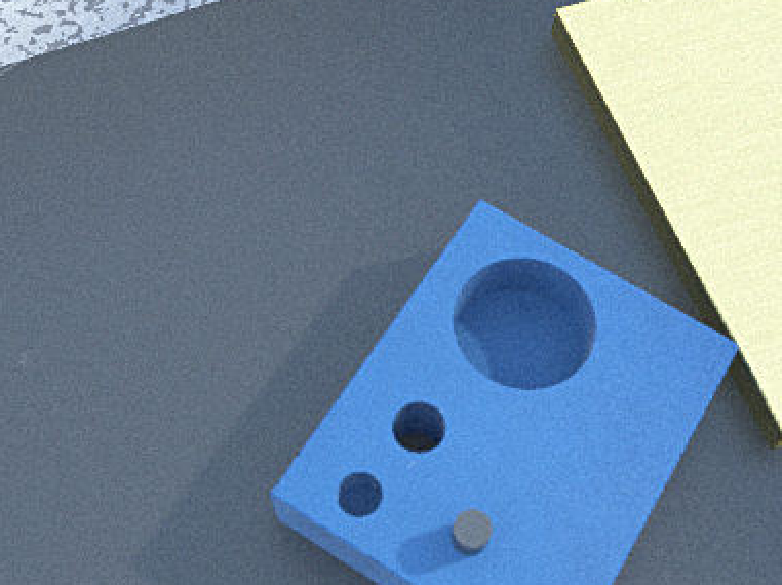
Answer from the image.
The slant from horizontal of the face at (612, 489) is 0°.
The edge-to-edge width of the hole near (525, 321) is 0.040 meters.
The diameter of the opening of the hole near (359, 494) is 0.012 meters.
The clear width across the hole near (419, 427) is 0.014 meters.
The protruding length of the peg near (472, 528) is 0.010 meters.
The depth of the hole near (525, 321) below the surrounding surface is 0.021 meters.
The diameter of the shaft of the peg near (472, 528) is 0.010 meters.
